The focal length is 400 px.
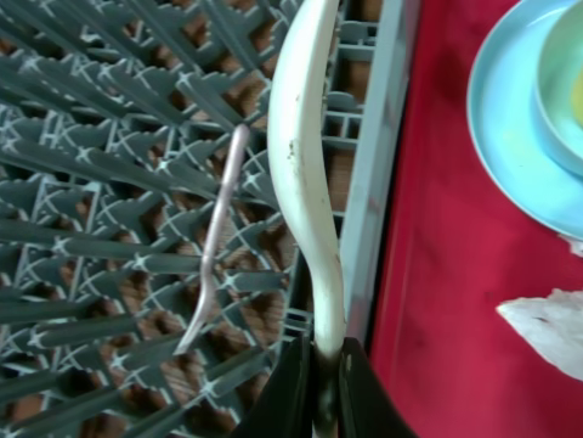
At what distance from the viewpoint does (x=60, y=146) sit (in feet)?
1.07

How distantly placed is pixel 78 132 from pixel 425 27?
0.906ft

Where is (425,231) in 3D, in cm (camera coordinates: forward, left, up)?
(26.7, -9.4, -0.9)

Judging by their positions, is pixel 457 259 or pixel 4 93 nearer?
pixel 457 259

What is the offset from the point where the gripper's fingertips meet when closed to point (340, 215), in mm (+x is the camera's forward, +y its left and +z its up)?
(173, -26, 36)

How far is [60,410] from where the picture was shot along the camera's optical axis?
24.6cm

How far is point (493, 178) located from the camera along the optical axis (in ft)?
0.79

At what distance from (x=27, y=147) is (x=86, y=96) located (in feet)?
0.19

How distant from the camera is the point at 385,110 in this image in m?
0.20

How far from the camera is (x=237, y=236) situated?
26.8cm

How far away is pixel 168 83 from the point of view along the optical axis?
32.5 cm

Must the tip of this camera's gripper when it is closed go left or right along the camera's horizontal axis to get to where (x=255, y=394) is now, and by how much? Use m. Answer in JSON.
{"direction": "left", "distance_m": 0.033}

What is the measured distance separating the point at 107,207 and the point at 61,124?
3.85 inches

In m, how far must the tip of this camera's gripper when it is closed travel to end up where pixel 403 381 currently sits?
0.19

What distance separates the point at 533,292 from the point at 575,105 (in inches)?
4.78

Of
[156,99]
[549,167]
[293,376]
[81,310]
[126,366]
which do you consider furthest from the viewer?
[81,310]

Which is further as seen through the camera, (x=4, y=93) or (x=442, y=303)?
(x=4, y=93)

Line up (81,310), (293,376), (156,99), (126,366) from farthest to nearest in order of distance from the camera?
(81,310), (156,99), (126,366), (293,376)

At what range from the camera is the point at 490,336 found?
24.7 cm

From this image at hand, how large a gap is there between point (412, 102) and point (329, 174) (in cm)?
7.7

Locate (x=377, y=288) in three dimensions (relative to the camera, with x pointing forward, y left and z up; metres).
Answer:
(0.262, -0.058, -0.047)

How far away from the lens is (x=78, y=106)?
34.0cm

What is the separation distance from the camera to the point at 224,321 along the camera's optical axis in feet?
0.96

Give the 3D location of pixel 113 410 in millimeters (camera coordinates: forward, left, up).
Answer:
(288, 125, -135)

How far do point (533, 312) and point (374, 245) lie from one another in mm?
106

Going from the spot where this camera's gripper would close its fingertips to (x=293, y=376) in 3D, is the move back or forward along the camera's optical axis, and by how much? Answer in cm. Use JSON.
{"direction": "back", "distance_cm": 2.2}

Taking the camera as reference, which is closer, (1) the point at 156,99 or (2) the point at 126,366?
(2) the point at 126,366
